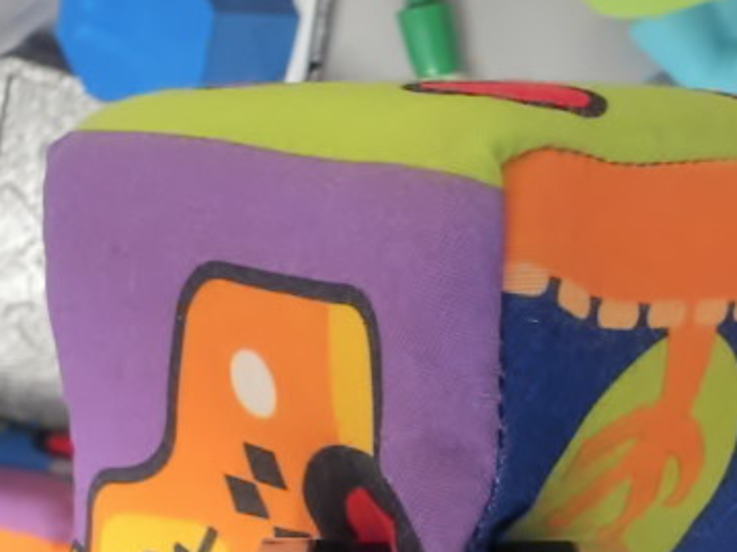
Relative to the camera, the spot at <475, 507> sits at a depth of 101 mm.
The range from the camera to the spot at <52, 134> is 348 mm.
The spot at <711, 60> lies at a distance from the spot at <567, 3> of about 56 mm.
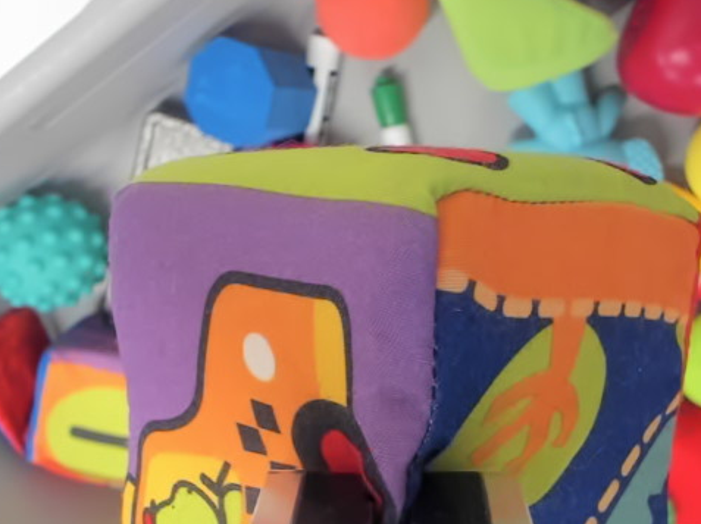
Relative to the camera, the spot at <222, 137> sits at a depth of 401 mm.
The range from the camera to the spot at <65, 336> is 437 mm.
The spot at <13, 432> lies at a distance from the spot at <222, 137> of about 210 mm.
